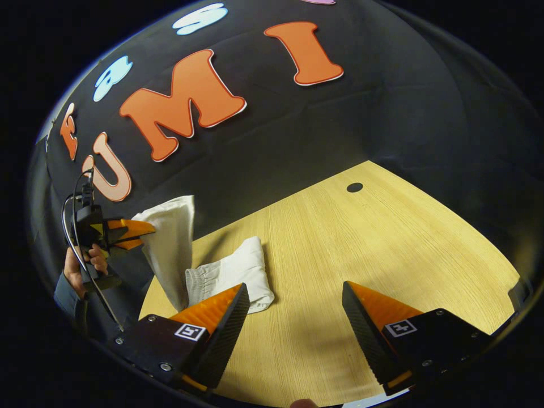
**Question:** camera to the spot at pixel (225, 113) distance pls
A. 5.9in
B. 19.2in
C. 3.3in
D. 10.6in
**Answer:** B

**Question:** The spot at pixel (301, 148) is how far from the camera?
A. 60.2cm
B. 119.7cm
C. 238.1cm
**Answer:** A

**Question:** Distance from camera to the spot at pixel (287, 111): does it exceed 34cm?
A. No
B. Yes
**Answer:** B

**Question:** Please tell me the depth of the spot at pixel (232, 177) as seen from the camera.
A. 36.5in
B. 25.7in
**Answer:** B

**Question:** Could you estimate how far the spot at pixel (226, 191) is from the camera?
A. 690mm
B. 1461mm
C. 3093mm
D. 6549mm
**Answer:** A

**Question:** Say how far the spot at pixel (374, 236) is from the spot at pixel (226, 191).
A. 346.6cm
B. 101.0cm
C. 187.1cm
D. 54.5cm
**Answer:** D

